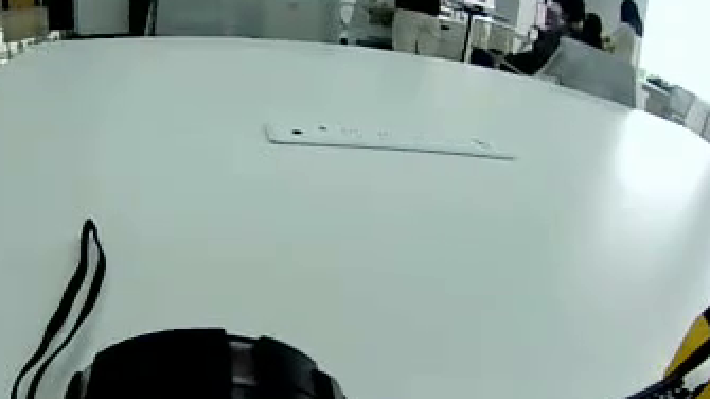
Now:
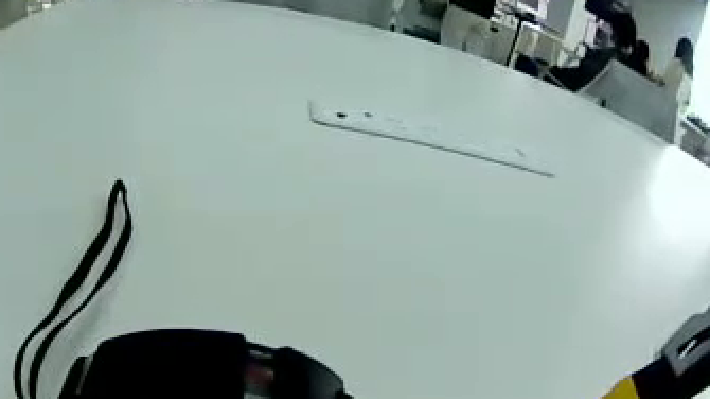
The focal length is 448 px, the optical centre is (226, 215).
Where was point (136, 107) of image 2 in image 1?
[99, 149]
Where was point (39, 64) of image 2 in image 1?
[1, 118]
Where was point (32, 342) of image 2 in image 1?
[24, 380]
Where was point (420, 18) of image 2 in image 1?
[371, 27]
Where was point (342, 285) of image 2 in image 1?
[315, 291]
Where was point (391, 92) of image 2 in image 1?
[346, 103]
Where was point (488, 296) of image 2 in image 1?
[462, 281]
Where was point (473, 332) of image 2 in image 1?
[451, 317]
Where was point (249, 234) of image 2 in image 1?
[219, 255]
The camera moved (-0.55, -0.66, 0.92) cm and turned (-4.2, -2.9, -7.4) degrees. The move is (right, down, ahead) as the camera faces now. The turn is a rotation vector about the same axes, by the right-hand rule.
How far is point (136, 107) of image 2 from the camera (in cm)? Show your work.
Match in image 1: (99, 149)
Lens distortion: small
Without the rotation = (99, 149) rotated by (4.2, 2.9, 7.4) degrees = (133, 102)
Parallax in y = 102 - 107 = -5 px, too small to triangulate
Depth: about 38.4 cm
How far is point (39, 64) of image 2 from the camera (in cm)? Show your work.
Match in image 1: (1, 118)
Lens distortion: too large to triangulate
Depth: about 45.6 cm
